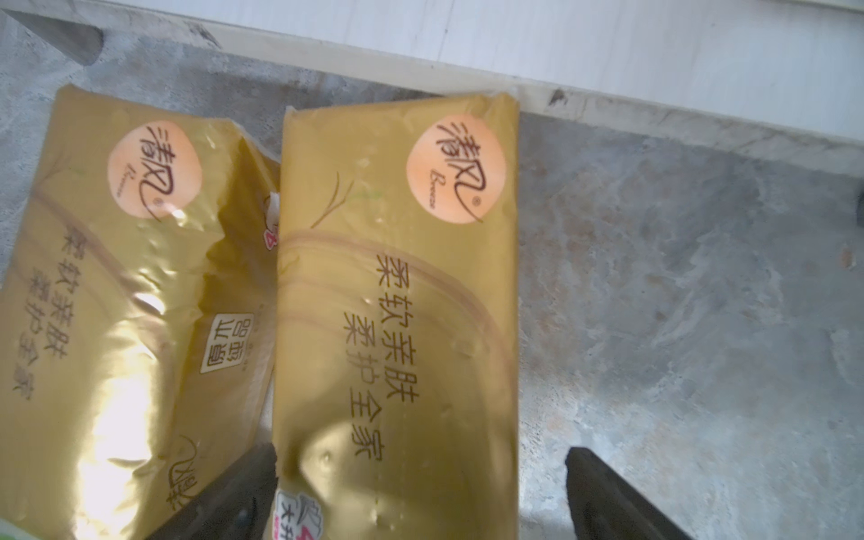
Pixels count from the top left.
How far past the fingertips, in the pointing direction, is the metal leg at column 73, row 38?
17.9 cm.

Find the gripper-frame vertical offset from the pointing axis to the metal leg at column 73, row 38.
Up: 13.5 cm.

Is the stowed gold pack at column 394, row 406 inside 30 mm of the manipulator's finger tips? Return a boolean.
True

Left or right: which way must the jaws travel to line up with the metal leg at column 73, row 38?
Left.

